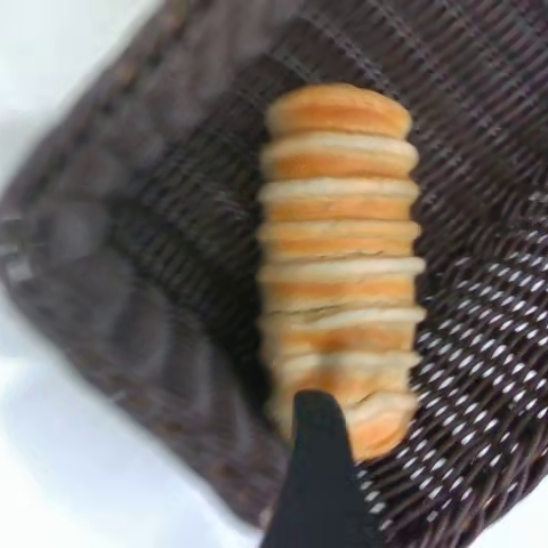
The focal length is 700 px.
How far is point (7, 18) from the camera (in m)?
0.304
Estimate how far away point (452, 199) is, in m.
0.338
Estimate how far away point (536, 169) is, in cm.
34.1
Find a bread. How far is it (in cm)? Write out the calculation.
Pixel: (340, 267)
Edges: (259, 273), (422, 271)
Apparent size = sqrt((422 - 259)**2 + (273 - 271)**2) = 163 px
True size ~ 6.4 cm
Distance = focal length * true size / apparent size = 700 * 6.4 / 163 = 27.5 cm
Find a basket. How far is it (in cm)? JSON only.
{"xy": [125, 248], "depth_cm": 31.9}
